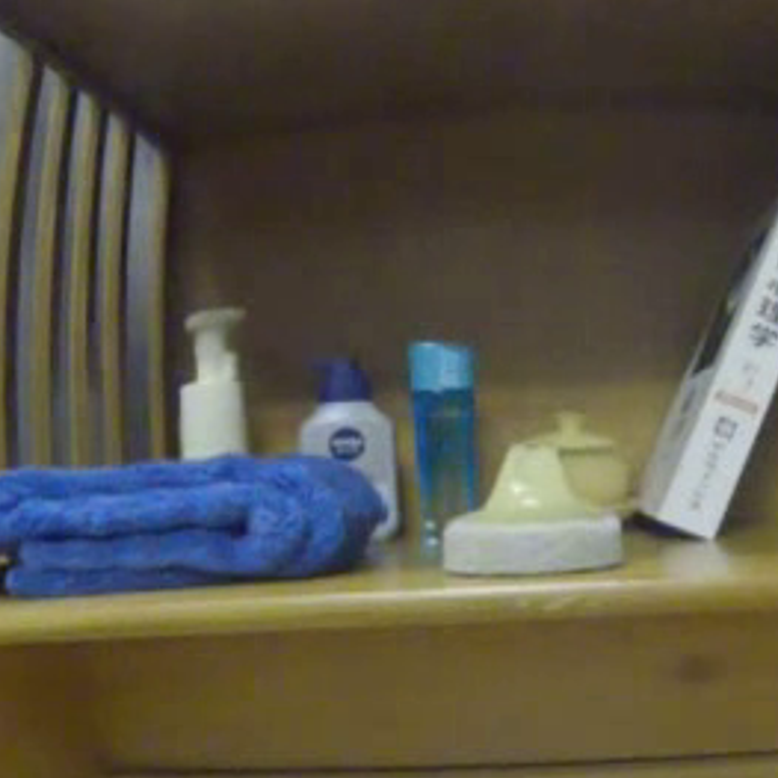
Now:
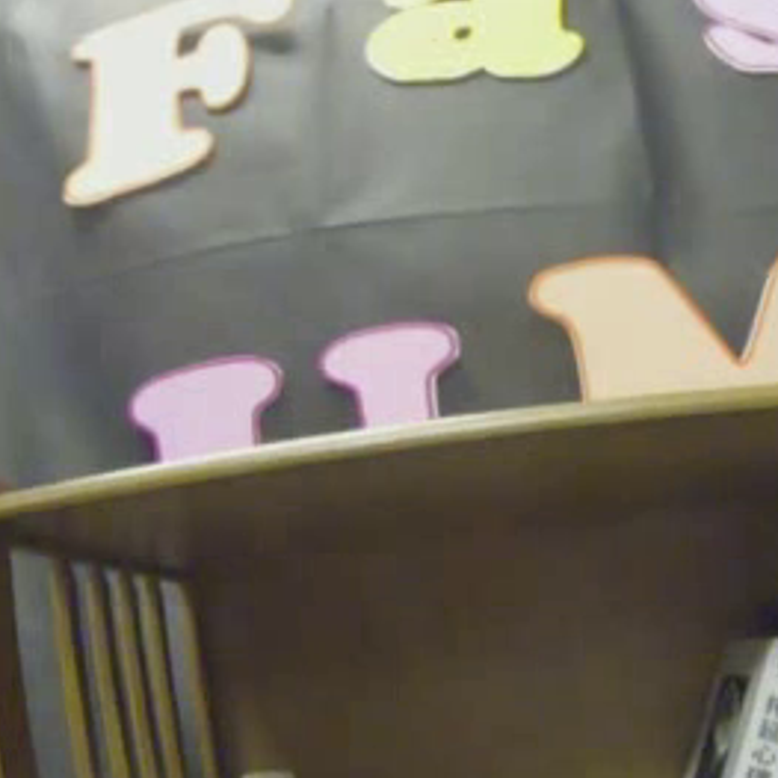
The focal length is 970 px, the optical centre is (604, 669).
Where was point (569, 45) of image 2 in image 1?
out of view
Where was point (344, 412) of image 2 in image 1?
hidden
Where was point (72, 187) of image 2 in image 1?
out of view
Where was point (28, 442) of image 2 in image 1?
hidden
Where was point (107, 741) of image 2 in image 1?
[38, 236]
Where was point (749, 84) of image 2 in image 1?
out of view
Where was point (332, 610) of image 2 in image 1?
[317, 186]
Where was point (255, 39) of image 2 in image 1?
out of view
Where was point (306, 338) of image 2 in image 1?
out of view
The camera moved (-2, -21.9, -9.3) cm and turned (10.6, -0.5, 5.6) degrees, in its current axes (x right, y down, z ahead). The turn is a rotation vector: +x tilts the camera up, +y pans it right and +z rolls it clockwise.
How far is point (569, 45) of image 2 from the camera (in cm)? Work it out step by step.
In image 1: out of view, so can't triangulate
Depth by eye ≈ 88.4 cm
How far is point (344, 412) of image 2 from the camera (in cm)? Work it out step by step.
In image 1: hidden, so can't triangulate
Depth by eye ≈ 85.4 cm
